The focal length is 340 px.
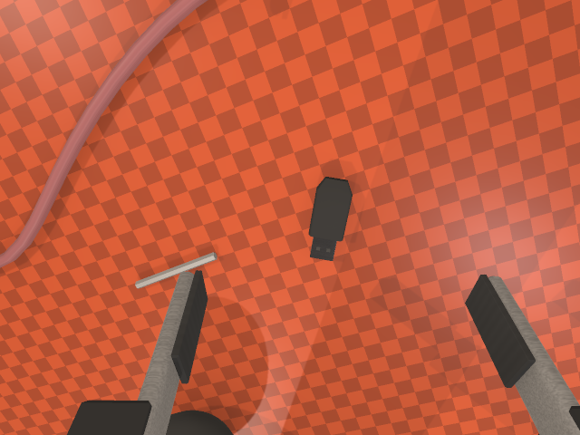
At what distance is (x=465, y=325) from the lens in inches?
7.41

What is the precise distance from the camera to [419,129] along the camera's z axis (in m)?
0.160

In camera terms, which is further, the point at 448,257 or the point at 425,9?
the point at 448,257

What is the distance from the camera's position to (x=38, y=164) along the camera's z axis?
0.181 meters

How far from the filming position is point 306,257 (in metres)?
0.184

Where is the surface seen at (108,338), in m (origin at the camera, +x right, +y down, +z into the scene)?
(-0.112, 0.075, 0.212)

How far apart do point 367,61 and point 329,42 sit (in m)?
0.019

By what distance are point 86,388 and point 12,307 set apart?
0.229 ft

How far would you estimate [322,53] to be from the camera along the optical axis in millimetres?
153

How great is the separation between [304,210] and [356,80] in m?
0.066

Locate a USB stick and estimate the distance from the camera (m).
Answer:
(329, 217), 0.168 m

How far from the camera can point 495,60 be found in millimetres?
148

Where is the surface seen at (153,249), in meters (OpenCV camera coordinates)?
(-0.076, 0.018, 0.191)

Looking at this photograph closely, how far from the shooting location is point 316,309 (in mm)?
193

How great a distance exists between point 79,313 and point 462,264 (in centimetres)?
22.2

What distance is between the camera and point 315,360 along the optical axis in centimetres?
20.4

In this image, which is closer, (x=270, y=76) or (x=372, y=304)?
(x=270, y=76)
